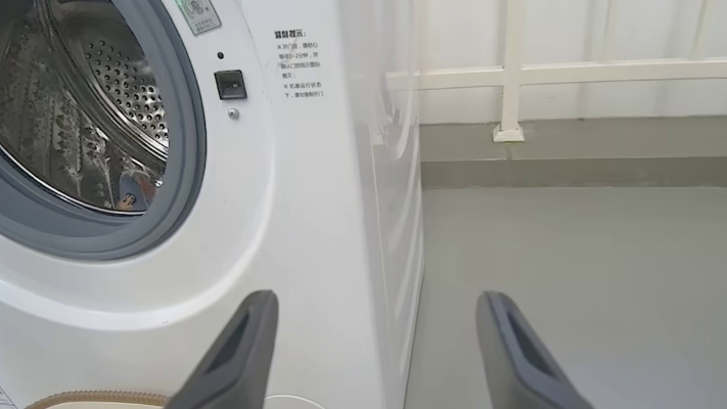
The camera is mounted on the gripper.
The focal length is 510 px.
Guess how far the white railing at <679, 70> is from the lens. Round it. 101 centimeters.
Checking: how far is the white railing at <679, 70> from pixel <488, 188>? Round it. 44 centimeters.
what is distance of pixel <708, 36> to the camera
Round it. 100 centimeters.
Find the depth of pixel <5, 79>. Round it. 63 centimeters.
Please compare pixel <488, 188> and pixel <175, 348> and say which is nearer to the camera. Pixel <175, 348>.
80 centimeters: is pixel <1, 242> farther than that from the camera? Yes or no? No.
